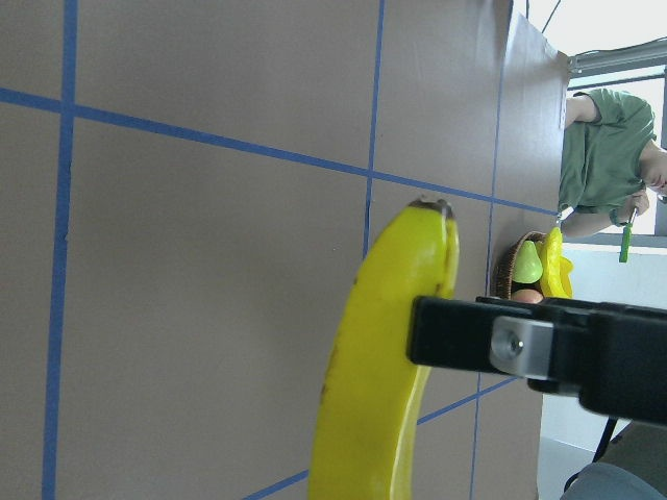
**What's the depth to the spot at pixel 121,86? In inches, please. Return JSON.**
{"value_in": 16.4}

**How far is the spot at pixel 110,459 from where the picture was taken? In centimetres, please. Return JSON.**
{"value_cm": 43.1}

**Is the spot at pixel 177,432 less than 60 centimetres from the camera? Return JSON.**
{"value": true}

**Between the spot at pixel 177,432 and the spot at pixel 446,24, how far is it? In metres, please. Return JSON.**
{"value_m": 0.724}

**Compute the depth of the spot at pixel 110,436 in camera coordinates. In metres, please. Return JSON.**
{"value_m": 0.430}

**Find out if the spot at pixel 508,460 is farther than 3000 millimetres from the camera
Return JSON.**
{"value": false}

